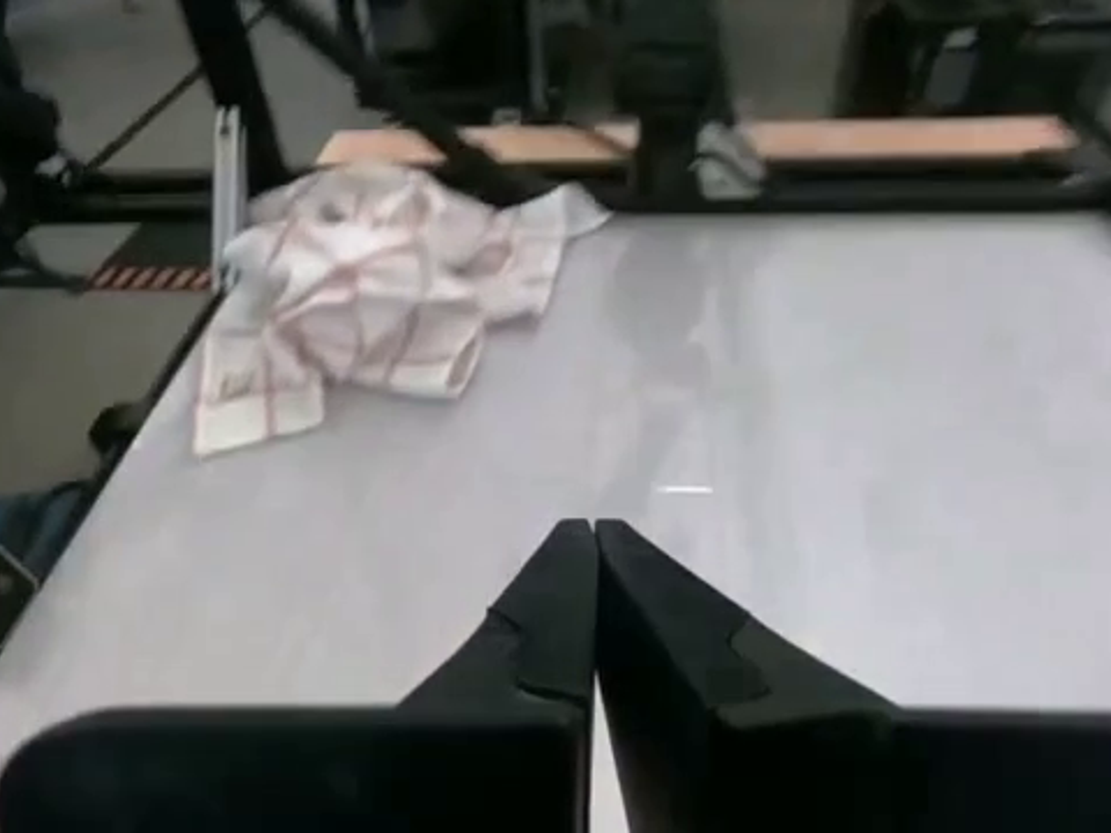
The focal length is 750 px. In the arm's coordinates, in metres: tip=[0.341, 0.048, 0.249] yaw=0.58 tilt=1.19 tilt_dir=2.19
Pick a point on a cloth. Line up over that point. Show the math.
Cloth: at (385, 264)
Where the gripper would land: below the image
Offset right in the image: about -0.112 m
Offset up in the image: about 0.349 m
Image right, in the arm's axes = (cos(yaw), sin(yaw)) = (cos(0.58), sin(0.58)) = (0.836, 0.548)
Image up, in the arm's axes = (-sin(yaw), cos(yaw)) = (-0.548, 0.836)
Move = offset right * image right + offset up * image up = -0.112 * (0.836, 0.548) + 0.349 * (-0.548, 0.836) = (-0.285, 0.230) m
Target = tip + move = (0.341, 0.048) + (-0.285, 0.230) = (0.056, 0.278) m
Length of the move = sqrt((-0.285)^2 + 0.230^2) = 0.366 m
Lined up before moving (within 0.02 m)? 0.366 >= 0.02, so no
